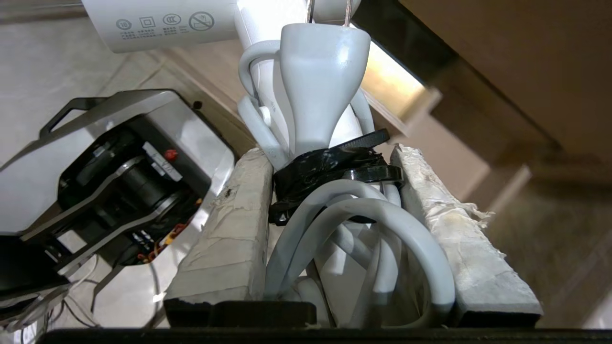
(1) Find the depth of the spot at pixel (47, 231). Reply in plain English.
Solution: Looking through the camera, the spot at pixel (47, 231) is about 68.4 cm away.
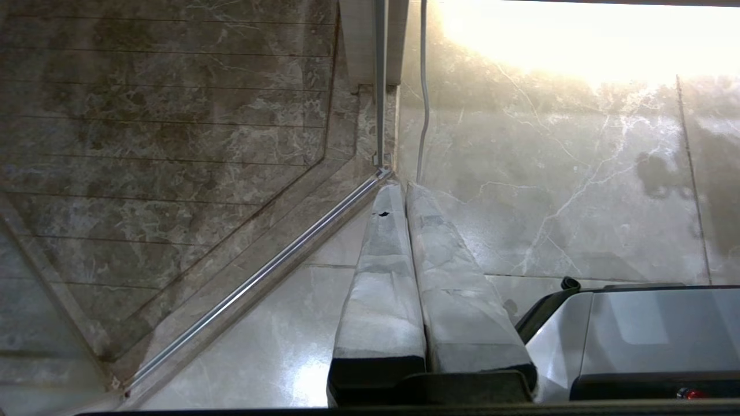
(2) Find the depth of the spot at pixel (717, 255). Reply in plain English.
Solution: Looking through the camera, the spot at pixel (717, 255) is about 69.2 cm away.
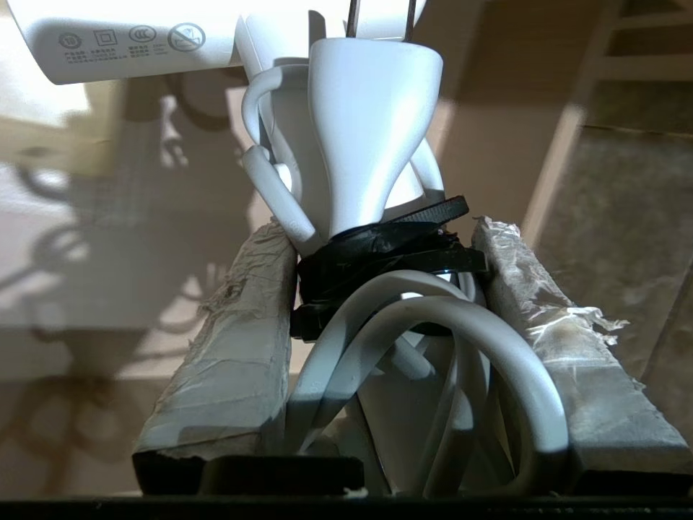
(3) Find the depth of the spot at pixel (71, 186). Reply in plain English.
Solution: Looking through the camera, the spot at pixel (71, 186) is about 32.6 cm away.
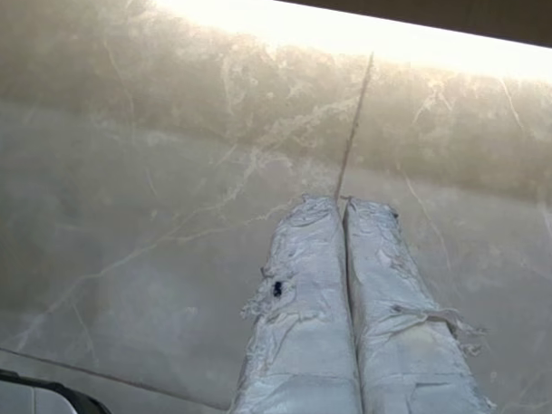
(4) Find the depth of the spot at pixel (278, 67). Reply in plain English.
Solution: Looking through the camera, the spot at pixel (278, 67) is about 85.1 cm away.
